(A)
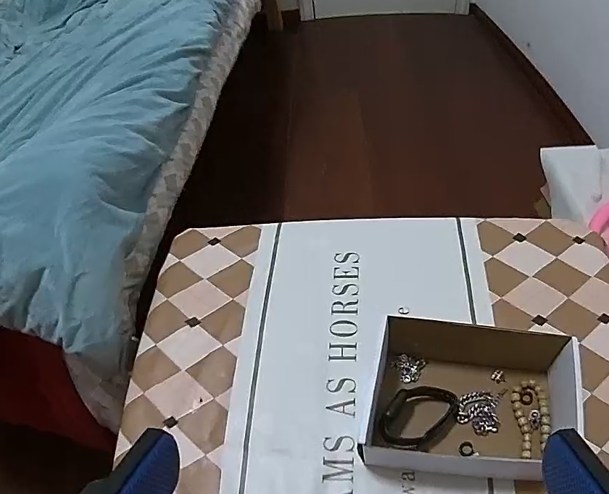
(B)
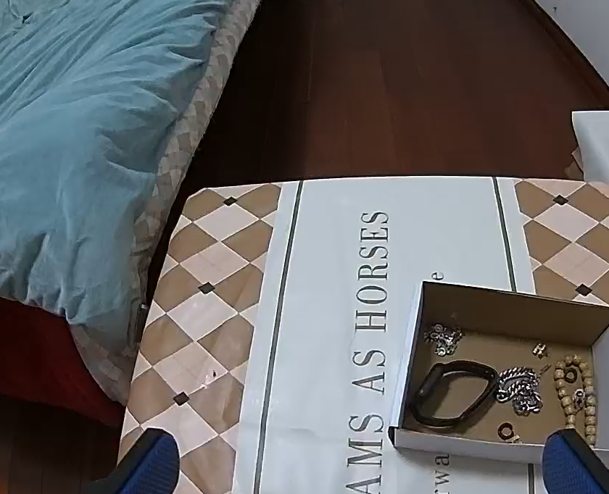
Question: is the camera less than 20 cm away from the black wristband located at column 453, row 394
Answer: No.

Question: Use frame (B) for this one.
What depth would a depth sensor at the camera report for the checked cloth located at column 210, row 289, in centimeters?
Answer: 45.6 cm.

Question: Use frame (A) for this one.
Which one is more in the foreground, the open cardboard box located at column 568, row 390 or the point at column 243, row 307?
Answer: The open cardboard box located at column 568, row 390.

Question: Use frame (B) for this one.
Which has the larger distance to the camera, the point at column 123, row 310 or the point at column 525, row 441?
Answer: The point at column 123, row 310.

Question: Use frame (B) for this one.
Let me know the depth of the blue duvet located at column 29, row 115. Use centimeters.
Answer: 46.6 cm.

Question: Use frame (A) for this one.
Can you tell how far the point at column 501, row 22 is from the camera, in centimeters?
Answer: 181.5 cm.

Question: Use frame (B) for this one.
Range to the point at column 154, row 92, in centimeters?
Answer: 56.8 cm.

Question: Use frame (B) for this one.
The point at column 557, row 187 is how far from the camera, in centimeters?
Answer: 45.8 cm.

